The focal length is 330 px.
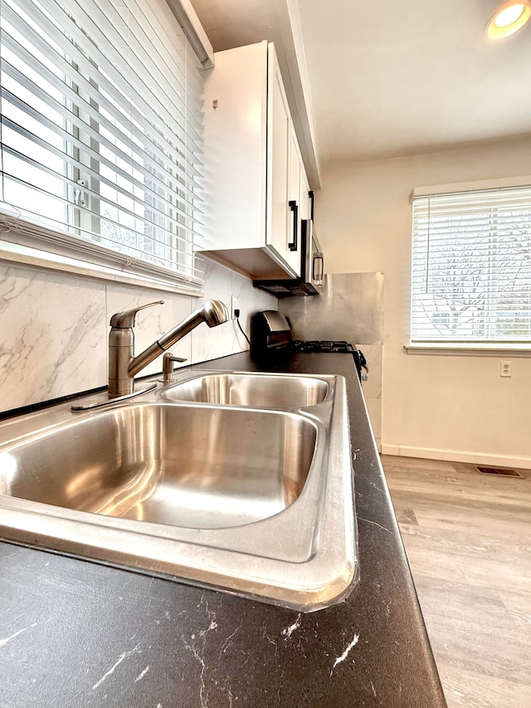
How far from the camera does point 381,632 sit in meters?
0.22

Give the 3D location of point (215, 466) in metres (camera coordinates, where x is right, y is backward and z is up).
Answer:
(-0.12, -0.76, -0.26)

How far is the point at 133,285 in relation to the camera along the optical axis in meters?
0.98

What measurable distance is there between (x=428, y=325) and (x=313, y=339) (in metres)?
0.98

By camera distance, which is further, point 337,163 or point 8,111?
point 337,163

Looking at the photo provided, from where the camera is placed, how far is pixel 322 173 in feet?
9.40

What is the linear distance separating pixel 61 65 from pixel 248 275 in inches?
56.6

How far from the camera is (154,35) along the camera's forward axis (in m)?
0.99

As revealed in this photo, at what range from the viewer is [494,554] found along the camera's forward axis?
61.6 inches

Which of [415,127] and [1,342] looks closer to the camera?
[1,342]

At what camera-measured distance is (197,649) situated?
8.0 inches

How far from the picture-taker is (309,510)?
0.35 metres

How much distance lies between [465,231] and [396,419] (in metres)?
1.64

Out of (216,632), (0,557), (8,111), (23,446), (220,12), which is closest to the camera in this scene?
(216,632)

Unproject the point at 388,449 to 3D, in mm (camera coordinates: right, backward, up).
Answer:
(1074, -2842, -832)

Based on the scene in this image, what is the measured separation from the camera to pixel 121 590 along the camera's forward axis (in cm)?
25

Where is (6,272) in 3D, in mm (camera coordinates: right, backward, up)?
(-499, -628, 157)

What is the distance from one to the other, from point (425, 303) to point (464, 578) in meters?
2.00

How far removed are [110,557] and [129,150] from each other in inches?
43.2

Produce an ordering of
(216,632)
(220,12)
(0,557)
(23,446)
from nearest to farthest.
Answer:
(216,632) < (0,557) < (23,446) < (220,12)

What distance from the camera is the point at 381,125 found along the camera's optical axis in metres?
2.27

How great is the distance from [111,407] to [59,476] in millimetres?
183
